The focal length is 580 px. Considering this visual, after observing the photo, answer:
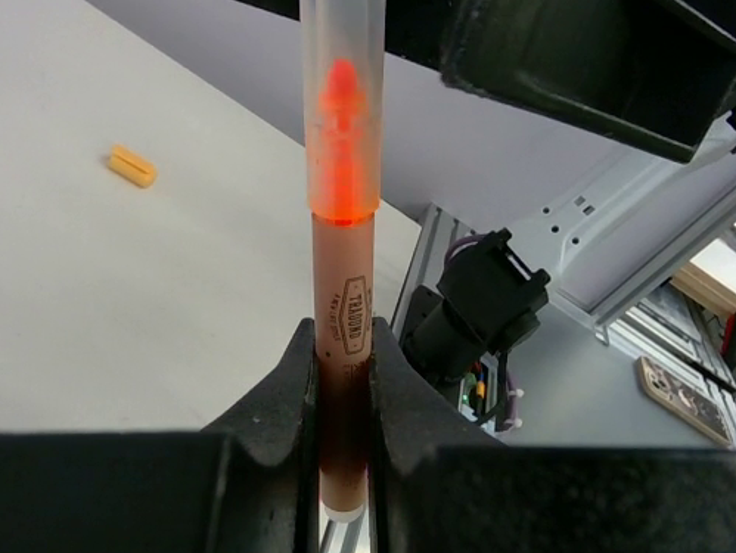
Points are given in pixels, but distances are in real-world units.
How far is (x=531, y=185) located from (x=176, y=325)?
0.53m

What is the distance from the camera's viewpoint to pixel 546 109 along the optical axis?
0.287 feet

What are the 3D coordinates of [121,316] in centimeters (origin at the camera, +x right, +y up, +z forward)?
(-18.2, -2.9, 42.2)

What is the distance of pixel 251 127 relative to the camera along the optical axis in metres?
0.70

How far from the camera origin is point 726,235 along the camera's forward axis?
1296mm

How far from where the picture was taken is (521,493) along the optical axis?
3.4cm

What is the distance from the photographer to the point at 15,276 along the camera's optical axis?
1.301 ft

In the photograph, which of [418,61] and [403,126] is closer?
[418,61]

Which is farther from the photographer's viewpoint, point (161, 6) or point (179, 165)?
point (161, 6)

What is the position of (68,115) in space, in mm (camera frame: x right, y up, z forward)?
(-287, 154, 538)

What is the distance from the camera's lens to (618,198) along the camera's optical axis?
0.46 meters

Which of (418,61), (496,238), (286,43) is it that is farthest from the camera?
(286,43)

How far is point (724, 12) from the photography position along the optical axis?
0.11m

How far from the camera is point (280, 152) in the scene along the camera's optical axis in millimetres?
699

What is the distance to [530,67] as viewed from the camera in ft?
0.26

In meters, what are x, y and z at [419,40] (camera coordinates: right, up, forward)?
(0.014, 0.064, 0.154)

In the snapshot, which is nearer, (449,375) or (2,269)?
(2,269)

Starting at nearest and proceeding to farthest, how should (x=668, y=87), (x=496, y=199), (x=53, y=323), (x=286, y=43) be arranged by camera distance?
(x=668, y=87) < (x=53, y=323) < (x=286, y=43) < (x=496, y=199)

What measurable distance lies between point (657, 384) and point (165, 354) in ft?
2.14

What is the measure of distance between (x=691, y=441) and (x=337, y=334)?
79.5cm

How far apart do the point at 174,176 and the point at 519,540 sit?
1.896 feet

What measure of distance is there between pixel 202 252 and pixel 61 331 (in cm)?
15.1
